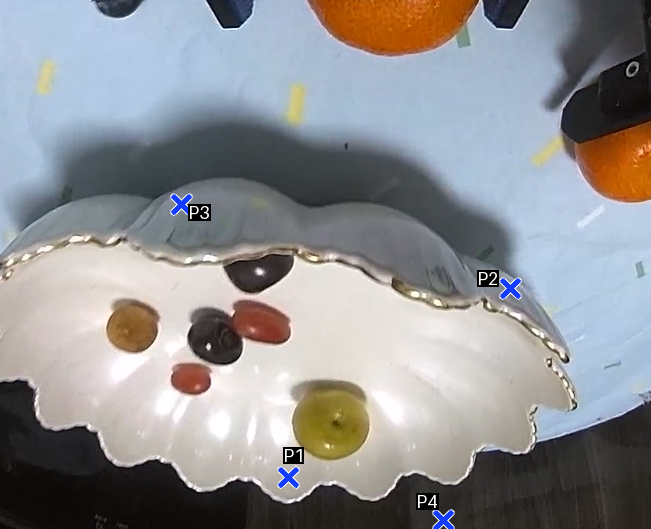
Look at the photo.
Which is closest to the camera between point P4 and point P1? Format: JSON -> {"answer": "point P1"}
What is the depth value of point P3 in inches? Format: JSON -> {"answer_in": 5.2}
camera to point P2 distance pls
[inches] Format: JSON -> {"answer_in": 6.5}
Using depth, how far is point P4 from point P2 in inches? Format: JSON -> {"answer_in": 18.8}
